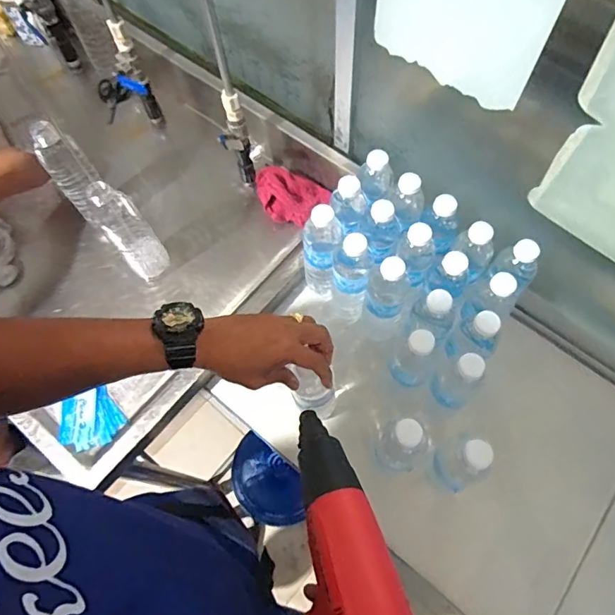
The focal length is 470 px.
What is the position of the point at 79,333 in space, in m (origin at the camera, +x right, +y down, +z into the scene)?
(-0.208, 0.023, 0.447)

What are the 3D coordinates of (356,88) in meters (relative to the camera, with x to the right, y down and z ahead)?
(0.071, -0.310, 0.659)

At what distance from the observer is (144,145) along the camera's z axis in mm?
925

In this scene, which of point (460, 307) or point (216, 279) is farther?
point (216, 279)

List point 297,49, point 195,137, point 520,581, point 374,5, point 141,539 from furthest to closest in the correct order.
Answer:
point 195,137 > point 297,49 > point 520,581 > point 374,5 > point 141,539

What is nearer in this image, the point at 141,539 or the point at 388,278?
the point at 141,539

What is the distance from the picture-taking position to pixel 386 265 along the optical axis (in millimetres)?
603

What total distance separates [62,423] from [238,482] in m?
0.523

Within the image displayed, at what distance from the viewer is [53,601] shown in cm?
28.3

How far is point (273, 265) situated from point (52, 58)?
679 mm

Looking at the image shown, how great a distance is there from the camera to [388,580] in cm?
42.2

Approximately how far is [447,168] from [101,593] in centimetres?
61.0

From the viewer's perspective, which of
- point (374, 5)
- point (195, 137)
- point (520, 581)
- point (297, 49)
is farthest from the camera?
point (195, 137)

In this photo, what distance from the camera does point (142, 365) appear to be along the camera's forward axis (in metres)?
0.477

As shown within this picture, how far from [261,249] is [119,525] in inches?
19.69

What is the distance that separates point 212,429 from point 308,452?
1005mm

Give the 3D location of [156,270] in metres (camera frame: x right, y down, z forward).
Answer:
(-0.240, -0.060, 0.769)

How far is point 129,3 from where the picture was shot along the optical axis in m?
0.902

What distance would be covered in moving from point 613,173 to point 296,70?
50.2 centimetres

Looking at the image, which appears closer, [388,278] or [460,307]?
[388,278]

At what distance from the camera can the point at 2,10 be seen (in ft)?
3.112

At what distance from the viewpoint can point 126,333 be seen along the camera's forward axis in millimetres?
462

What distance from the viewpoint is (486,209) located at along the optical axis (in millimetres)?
664
